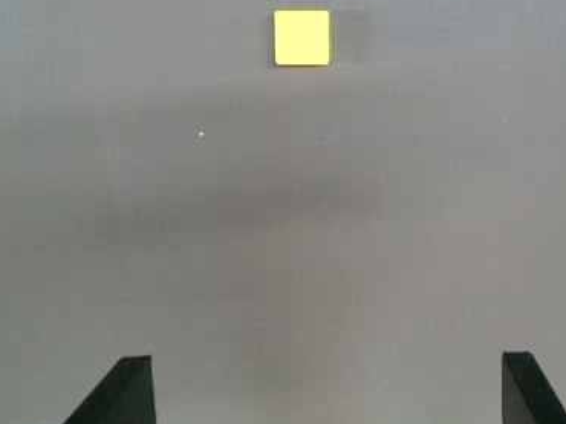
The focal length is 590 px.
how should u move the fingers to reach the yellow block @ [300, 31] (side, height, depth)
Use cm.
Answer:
4.6 to the left, 12.2 up, 38.6 forward
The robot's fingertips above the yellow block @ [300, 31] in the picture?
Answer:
no
